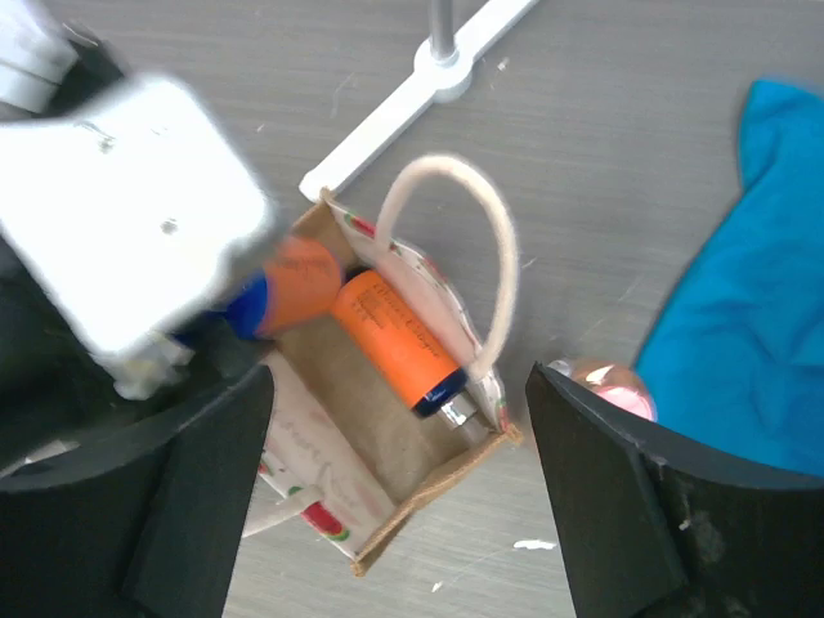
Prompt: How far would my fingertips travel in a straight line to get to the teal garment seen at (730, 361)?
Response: 386 millimetres

